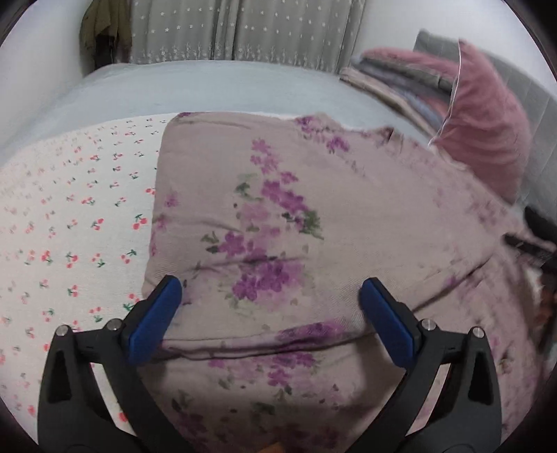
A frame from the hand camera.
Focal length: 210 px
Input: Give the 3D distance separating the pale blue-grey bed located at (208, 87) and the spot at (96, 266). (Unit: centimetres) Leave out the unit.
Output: 46.0
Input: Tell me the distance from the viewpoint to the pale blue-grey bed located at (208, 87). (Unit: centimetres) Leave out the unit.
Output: 41.8
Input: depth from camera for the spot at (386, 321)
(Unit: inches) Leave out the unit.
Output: 2.9
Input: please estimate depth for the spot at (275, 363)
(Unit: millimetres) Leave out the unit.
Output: 79
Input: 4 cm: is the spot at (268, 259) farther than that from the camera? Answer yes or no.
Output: yes
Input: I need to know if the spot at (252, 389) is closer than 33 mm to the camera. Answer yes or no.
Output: no
